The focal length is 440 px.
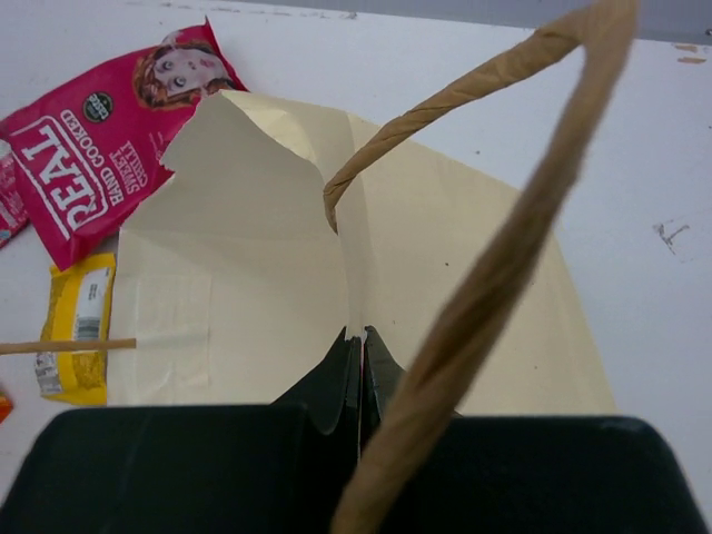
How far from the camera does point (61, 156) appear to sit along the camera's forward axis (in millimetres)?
417

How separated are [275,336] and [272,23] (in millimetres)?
424

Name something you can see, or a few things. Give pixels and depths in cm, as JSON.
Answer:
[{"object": "tan paper bag", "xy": [245, 278], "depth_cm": 27.5}]

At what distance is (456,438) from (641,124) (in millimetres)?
557

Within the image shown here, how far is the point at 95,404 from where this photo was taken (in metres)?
0.362

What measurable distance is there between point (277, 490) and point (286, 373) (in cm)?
26.1

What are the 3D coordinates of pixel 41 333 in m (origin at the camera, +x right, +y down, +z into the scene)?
(-0.294, 0.054, 0.393)

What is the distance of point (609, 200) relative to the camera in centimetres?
43.9

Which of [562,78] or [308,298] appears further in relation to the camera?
[562,78]

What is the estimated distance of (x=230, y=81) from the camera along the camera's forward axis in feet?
1.391

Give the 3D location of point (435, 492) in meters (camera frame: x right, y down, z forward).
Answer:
(0.005, 0.015, 0.030)

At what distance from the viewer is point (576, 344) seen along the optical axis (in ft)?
1.234

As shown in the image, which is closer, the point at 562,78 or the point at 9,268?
the point at 9,268

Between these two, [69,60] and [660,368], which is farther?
[69,60]

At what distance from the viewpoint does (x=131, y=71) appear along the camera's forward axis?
42.1 centimetres

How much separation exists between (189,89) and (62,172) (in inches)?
5.79

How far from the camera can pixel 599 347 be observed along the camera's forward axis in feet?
1.271

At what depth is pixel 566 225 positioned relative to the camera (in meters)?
0.428
